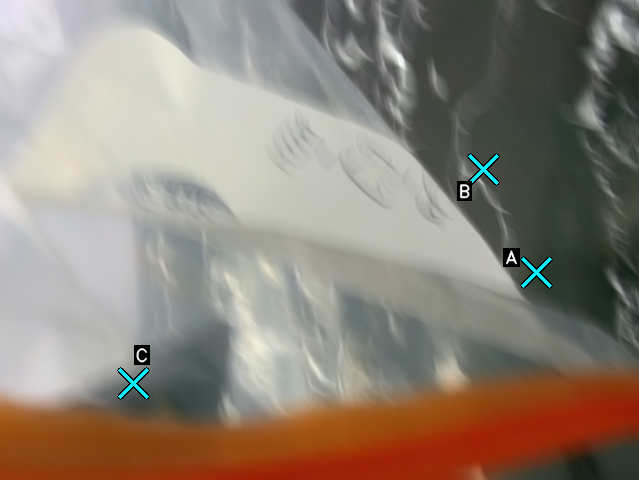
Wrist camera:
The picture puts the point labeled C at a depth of 9.7 centimeters.
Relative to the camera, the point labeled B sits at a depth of 19.1 centimeters.
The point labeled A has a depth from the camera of 17.5 centimeters.
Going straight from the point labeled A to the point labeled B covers 4.3 centimeters.
